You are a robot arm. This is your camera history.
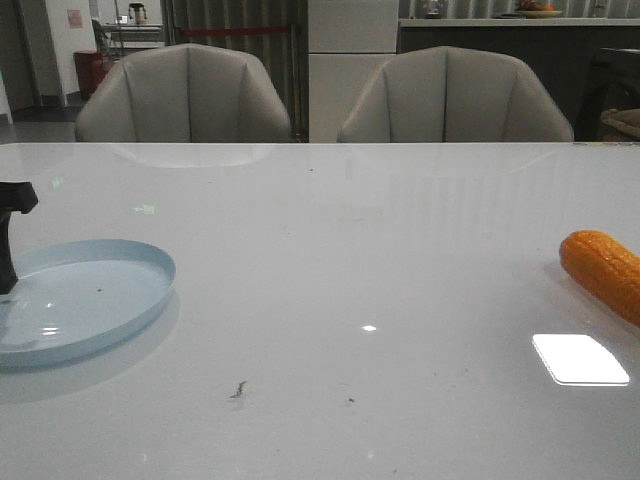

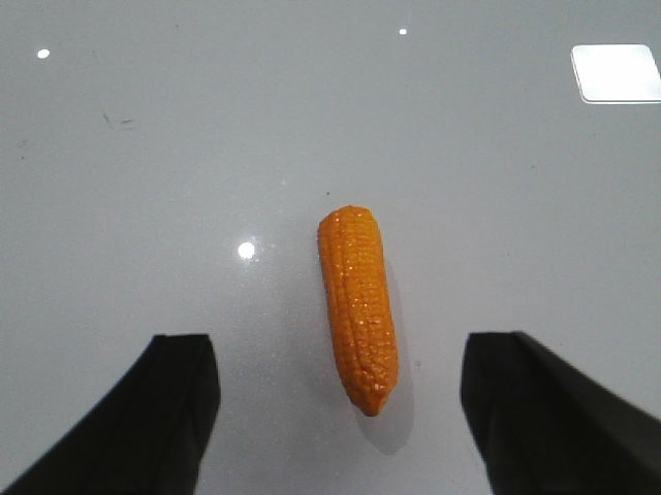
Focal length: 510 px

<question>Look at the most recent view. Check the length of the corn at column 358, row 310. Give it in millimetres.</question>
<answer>136 millimetres</answer>
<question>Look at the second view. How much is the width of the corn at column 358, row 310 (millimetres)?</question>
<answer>39 millimetres</answer>
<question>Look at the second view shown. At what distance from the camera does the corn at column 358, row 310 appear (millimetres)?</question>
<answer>301 millimetres</answer>
